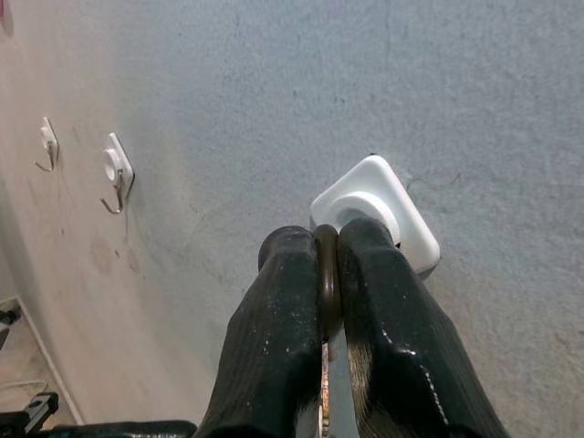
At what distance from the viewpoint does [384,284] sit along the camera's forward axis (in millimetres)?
67

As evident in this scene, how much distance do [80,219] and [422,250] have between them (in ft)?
1.429

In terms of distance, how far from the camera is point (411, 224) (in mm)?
113

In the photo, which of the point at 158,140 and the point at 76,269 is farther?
the point at 76,269

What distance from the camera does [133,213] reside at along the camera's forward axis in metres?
0.292

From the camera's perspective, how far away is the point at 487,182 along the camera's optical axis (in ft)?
0.311

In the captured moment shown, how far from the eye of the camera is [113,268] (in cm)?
38.8

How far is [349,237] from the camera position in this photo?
9.5cm

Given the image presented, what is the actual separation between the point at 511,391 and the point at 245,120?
5.34 inches

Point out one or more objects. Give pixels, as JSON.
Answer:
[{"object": "thin brownish key ring", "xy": [328, 273]}]

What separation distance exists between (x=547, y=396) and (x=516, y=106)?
0.078 m

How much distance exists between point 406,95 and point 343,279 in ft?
0.182

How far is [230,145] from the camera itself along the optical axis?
173 millimetres

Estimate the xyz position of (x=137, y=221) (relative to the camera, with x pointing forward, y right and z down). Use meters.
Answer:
(0.290, -0.123, 0.004)

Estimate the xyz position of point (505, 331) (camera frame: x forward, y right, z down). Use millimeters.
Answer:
(103, 61, 33)

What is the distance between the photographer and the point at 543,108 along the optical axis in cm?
8.2

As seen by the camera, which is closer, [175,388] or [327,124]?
[327,124]

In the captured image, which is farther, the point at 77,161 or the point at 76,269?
the point at 76,269
